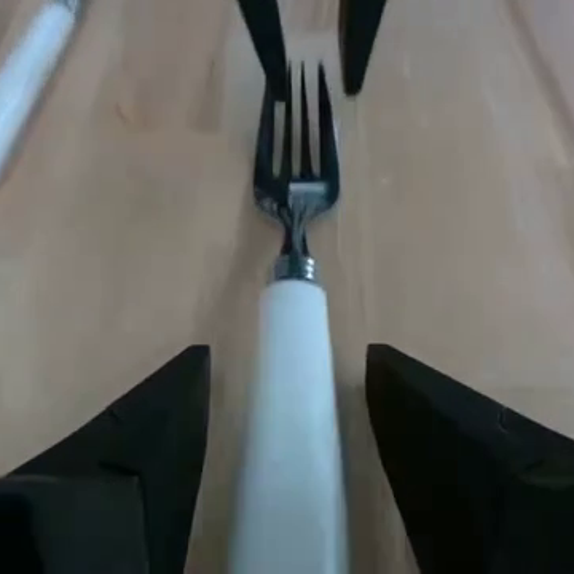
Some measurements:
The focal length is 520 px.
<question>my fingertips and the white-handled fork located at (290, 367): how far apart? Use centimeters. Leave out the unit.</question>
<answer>1.4</answer>
